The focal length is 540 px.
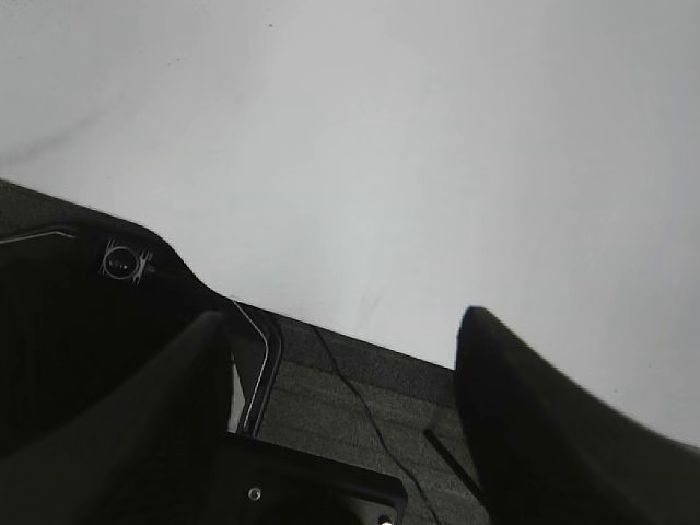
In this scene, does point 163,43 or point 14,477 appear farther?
point 163,43

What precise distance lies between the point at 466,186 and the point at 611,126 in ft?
0.291

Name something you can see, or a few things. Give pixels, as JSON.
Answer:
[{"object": "cable", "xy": [365, 407]}]

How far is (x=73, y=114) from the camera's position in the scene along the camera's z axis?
29.5 centimetres

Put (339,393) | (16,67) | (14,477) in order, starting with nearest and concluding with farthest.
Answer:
(14,477) < (16,67) < (339,393)

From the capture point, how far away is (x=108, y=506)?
6.1cm

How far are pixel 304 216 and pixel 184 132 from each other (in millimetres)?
80

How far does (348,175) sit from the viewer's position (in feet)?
0.987

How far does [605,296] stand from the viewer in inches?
12.07

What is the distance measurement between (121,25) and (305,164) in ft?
0.407

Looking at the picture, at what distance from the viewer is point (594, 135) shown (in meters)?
0.305

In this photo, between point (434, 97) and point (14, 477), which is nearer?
point (14, 477)

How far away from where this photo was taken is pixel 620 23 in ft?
0.998

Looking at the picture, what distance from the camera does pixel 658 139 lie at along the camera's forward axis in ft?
1.005

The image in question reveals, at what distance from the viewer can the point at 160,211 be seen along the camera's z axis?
297mm

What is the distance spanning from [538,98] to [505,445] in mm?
253

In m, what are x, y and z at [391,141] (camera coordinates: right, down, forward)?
(0.022, -0.057, 0.301)

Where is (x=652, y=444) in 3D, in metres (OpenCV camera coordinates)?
(0.039, 0.026, 0.070)
